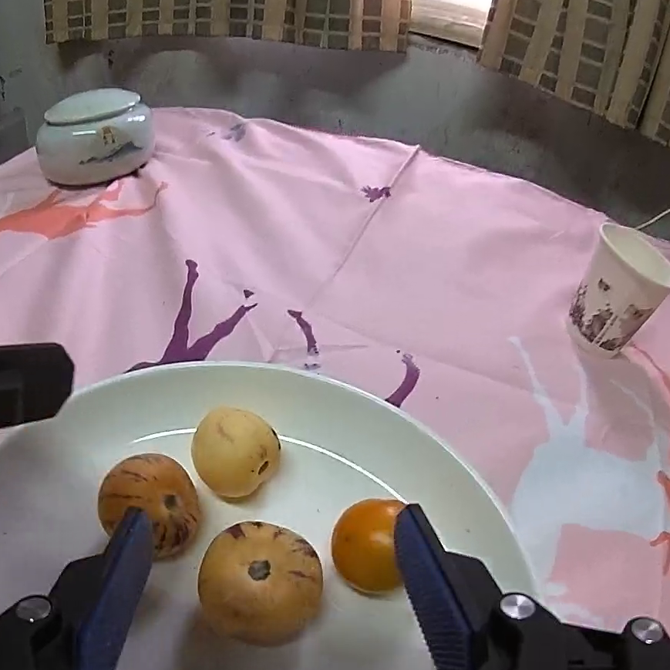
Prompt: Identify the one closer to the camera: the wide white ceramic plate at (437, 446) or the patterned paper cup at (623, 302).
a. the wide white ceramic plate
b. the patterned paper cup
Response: a

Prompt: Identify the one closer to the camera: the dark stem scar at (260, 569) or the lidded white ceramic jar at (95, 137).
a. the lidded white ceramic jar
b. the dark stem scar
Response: b

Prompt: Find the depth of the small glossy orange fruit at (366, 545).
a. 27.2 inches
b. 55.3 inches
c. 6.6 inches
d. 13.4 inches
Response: c

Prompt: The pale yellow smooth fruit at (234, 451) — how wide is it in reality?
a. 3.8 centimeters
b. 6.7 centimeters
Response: a

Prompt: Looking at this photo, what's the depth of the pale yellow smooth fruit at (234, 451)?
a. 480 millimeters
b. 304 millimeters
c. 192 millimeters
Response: c

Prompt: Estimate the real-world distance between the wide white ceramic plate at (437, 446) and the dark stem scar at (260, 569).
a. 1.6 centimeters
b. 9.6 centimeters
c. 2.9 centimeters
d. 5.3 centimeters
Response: b

